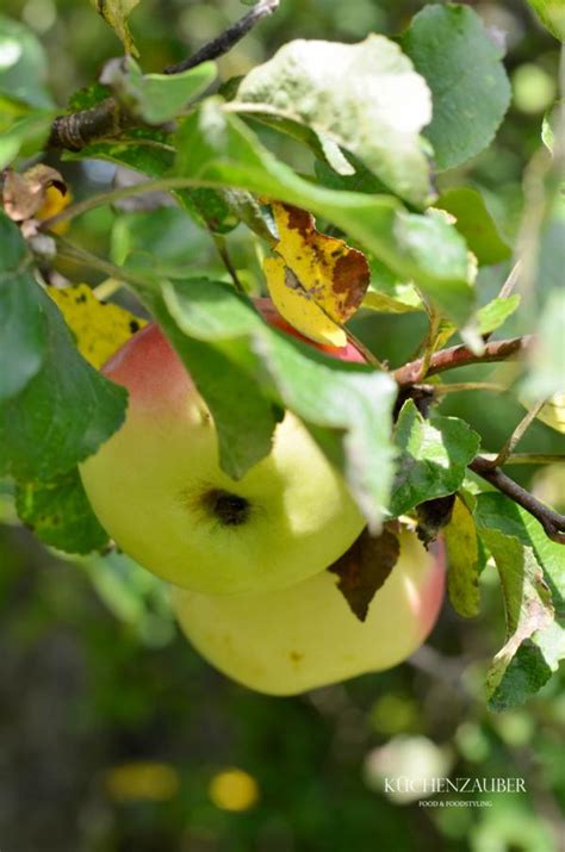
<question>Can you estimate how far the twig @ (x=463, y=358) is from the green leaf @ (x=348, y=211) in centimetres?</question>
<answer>10.5cm.</answer>
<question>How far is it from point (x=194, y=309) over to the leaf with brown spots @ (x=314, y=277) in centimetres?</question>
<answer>8.6cm.</answer>
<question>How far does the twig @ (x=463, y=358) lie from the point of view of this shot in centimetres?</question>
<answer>48.3cm.</answer>
